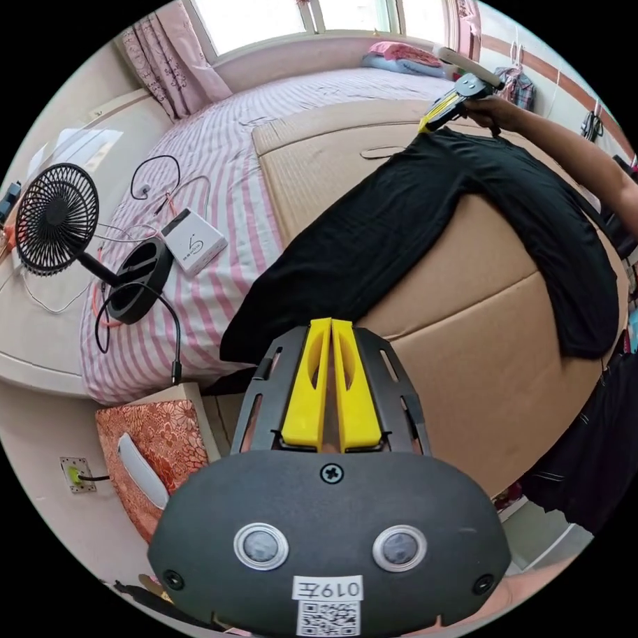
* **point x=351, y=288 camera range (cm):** 26.4
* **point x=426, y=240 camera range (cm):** 26.3
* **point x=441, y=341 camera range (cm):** 22.5
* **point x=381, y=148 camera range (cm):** 36.5
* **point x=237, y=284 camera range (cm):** 30.4
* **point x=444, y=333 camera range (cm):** 22.7
